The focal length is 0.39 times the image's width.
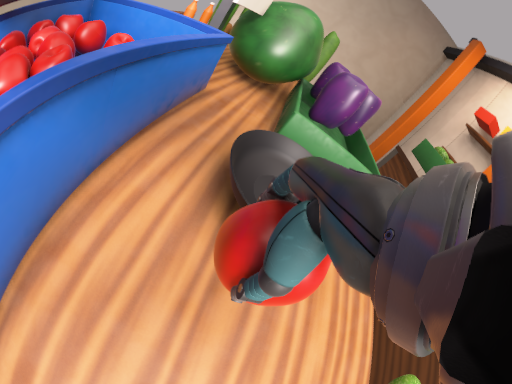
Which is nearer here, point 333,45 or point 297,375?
point 297,375

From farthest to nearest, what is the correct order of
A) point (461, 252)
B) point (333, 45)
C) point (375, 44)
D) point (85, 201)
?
point (375, 44) → point (333, 45) → point (85, 201) → point (461, 252)

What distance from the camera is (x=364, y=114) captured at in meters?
0.62

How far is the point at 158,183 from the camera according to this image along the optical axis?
0.30m

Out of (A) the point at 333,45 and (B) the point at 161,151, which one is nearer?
(B) the point at 161,151

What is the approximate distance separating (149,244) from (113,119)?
0.624ft

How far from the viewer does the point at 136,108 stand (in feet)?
0.89

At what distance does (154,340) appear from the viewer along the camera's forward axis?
17.4cm

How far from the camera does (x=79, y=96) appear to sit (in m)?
0.14

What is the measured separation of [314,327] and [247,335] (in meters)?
0.14

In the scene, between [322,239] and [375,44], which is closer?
[322,239]

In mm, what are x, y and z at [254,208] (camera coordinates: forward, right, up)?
(156, -1, -13)

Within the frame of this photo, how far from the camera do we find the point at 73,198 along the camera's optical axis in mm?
207

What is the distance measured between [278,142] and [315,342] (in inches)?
17.08

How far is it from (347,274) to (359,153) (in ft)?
2.71

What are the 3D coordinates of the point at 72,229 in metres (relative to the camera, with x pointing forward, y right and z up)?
(0.187, -0.249, -0.051)

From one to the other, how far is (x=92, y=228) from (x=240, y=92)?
2.073 ft

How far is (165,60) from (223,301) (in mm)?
386

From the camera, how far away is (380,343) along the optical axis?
0.71 meters

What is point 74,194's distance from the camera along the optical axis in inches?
8.27

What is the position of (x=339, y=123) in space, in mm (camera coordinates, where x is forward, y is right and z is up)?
(564, 262, 215)

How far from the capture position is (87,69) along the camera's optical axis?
0.12 metres

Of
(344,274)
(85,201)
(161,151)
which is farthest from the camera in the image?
(161,151)
